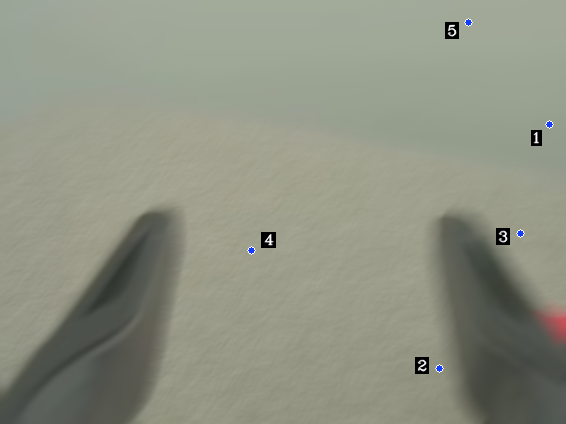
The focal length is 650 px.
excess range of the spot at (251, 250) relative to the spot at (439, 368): 2.4 inches
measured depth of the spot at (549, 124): 29.0 inches
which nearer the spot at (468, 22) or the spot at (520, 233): the spot at (520, 233)
